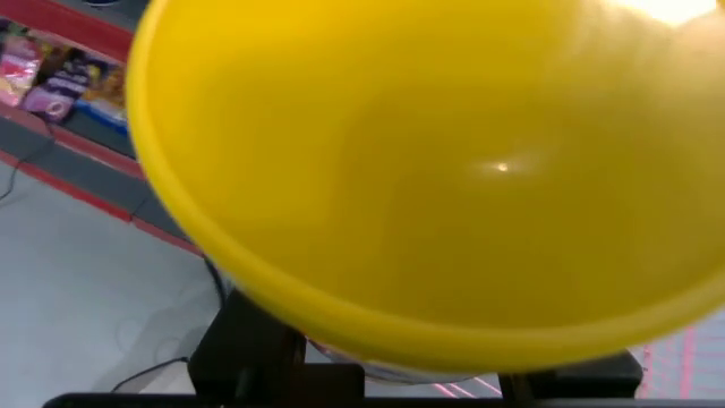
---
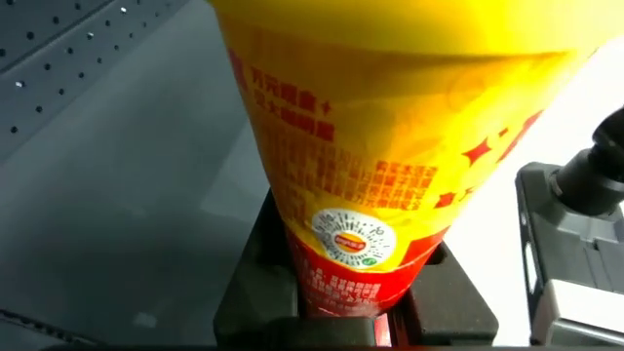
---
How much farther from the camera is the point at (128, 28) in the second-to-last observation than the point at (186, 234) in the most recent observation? 14.0cm
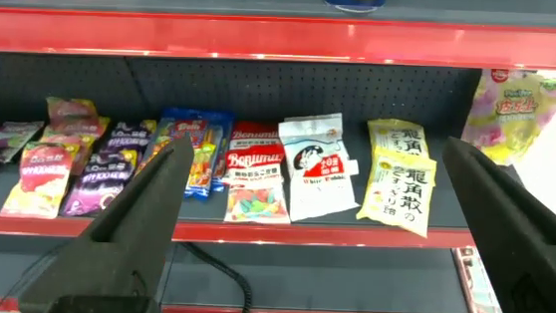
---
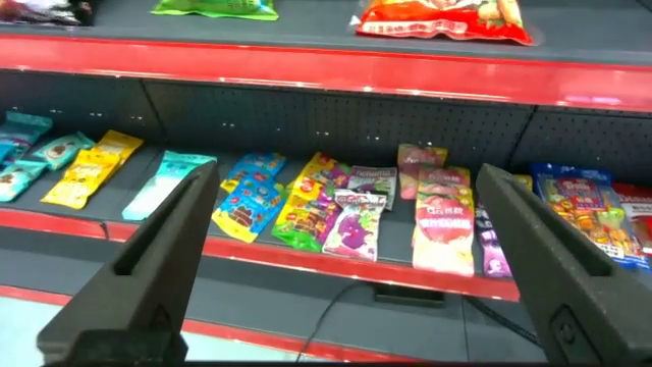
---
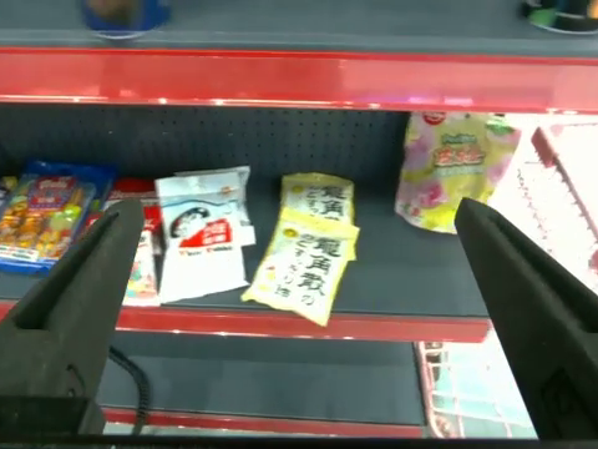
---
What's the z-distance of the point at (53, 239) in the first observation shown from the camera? about 115.0cm
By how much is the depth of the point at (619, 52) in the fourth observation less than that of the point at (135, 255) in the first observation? 82.2cm
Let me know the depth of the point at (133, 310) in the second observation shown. about 19.7cm
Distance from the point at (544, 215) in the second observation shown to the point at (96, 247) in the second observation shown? about 55.2cm
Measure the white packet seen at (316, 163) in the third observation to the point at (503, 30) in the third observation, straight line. about 41.9cm
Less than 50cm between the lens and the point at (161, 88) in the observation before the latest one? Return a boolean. false
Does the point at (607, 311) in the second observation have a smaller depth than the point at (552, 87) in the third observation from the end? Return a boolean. true
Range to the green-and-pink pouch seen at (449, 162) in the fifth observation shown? about 68.4cm
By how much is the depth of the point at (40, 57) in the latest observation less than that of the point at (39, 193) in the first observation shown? 90.6cm
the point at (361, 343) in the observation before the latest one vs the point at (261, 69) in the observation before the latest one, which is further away the point at (361, 343) in the observation before the latest one
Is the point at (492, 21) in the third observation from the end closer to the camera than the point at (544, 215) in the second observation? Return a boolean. true
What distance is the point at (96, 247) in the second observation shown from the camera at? about 21.5cm
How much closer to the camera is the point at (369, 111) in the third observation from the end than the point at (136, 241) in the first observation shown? 36.7cm
